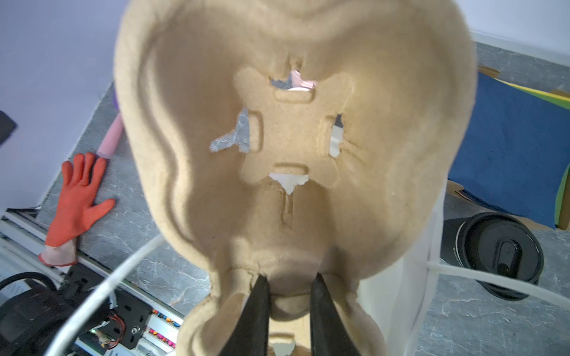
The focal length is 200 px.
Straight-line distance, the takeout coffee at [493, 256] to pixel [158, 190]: 35.0 cm.
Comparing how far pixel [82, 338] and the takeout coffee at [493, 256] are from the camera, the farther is pixel [82, 338].
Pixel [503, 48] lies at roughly 41.9 cm from the camera.
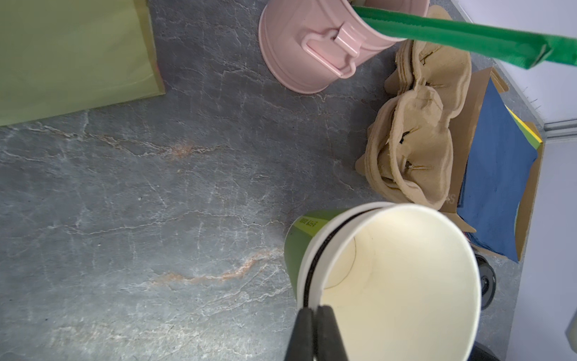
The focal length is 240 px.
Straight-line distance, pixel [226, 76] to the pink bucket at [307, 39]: 8.8 cm.
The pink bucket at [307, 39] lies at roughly 17.0 cm from the camera.
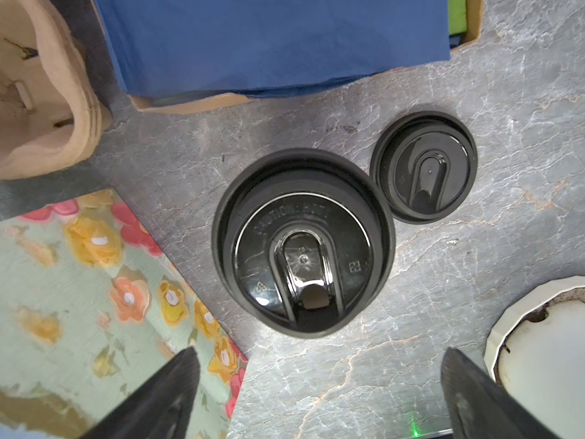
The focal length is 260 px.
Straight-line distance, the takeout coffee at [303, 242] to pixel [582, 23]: 26.8 cm.
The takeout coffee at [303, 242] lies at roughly 11.5 cm from the camera.
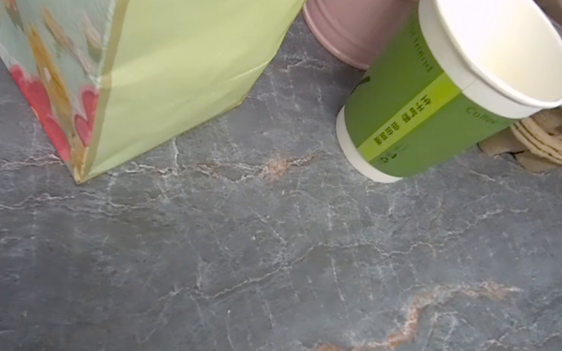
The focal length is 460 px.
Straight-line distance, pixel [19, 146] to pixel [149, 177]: 6.3 cm.
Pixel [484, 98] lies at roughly 22.4 cm from the camera.
